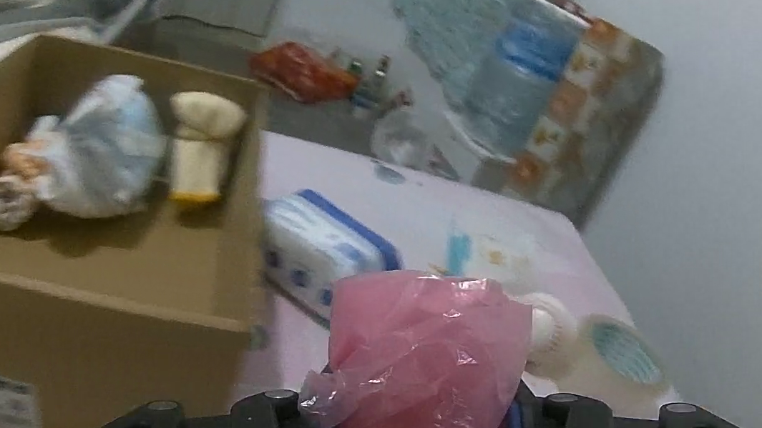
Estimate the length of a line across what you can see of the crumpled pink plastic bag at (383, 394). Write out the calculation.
Actual size ~ 4.3 cm
Edge pixels: (306, 384), (506, 410)
Size in pixels = sqrt((506 - 306)**2 + (410 - 384)**2) = 202 px
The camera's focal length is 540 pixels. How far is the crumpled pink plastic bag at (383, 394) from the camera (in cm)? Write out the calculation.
Distance from the camera = focal length * actual size / size in pixels = 540 * 4.3 / 202 = 11.5 cm
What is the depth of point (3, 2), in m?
0.503
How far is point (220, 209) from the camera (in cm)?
43.7
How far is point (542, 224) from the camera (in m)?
0.721
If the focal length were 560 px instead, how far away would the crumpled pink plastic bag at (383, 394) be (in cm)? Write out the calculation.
Distance from the camera = focal length * actual size / size in pixels = 560 * 4.3 / 202 = 11.9 cm
